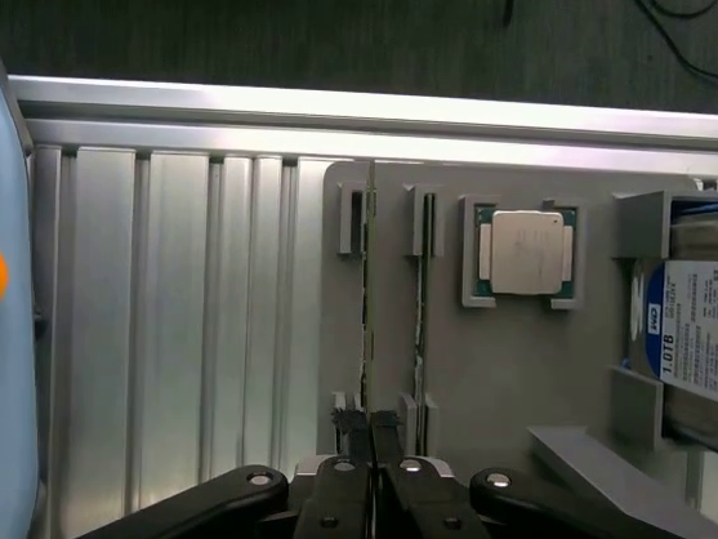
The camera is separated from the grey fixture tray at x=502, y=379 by 28 cm.
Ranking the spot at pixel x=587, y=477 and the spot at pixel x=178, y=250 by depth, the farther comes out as the spot at pixel x=178, y=250.
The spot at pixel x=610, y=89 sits 118 cm from the camera.
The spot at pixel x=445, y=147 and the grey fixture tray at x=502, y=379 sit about 13 cm from each other.
